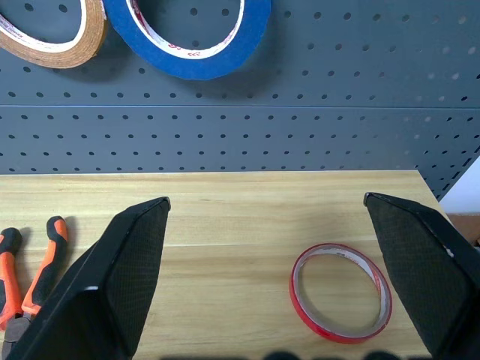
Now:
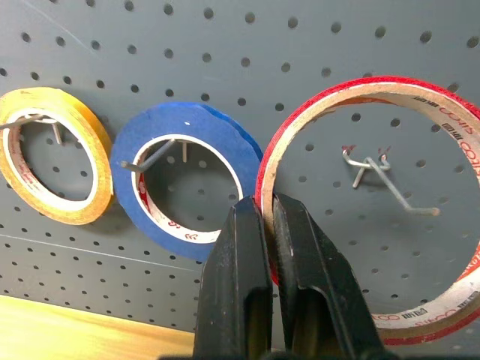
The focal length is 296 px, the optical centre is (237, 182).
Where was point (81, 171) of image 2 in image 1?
[59, 5]
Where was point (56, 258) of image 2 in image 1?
[54, 121]
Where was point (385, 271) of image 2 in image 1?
[366, 74]
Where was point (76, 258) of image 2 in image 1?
[75, 117]
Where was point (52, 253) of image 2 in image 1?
[50, 116]
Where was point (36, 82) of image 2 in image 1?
out of view
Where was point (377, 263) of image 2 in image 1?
[360, 67]
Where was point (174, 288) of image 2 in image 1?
[177, 130]
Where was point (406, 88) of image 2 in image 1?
out of view
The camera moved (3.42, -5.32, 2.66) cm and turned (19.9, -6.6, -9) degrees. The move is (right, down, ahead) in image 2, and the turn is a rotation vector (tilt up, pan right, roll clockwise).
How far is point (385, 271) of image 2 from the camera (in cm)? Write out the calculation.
In image 1: (366, 74)
Lens distortion: small
Without the rotation = (366, 74) rotated by (-19.9, 6.6, 9) degrees = (409, 202)
Shift in y = 202 − 271 = -69 px
Pixels from centre = 202 − 182 = 20 px
Depth = (focal length × move down − pixels from centre × move ahead) / shift = (296 × (-5.32) − 20 × 2.66) / (-69) = (-1574.72 − 53.2) / (-69) = -1627.92 / (-69) = 23.6 cm
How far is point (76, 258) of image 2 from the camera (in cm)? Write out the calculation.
In image 1: (75, 117)
Lens distortion: small
Without the rotation = (75, 117) rotated by (-19.9, 6.6, 9) degrees = (124, 201)
Shift in y = 201 − 258 = -57 px
Pixels from centre = 201 − 182 = 19 px
Depth = (focal length × move down − pixels from centre × move ahead) / shift = (296 × (-5.32) − 19 × 2.66) / (-57) = (-1574.72 − 50.54) / (-57) = -1625.26 / (-57) = 28.5 cm
